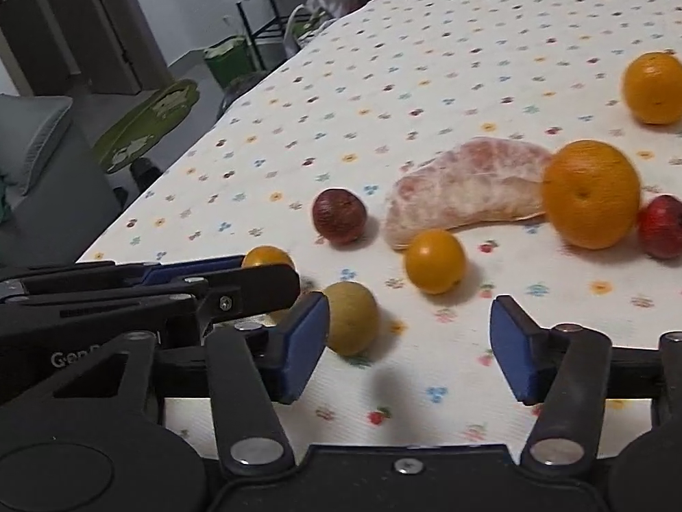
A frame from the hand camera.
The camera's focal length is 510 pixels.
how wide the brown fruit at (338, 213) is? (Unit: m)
0.027 m
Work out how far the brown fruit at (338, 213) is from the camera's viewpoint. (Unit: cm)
23.1 cm
